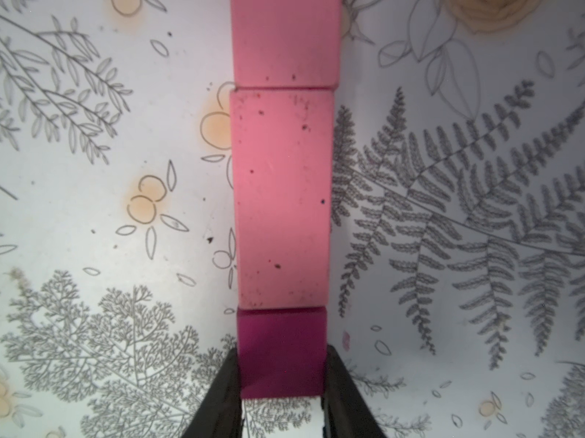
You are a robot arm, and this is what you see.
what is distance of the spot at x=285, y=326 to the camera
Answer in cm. 8.0 cm
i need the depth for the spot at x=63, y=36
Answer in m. 0.072 m
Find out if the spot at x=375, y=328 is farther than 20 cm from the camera no
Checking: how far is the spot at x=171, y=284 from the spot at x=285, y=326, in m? 0.045 m
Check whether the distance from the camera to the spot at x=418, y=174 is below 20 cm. yes
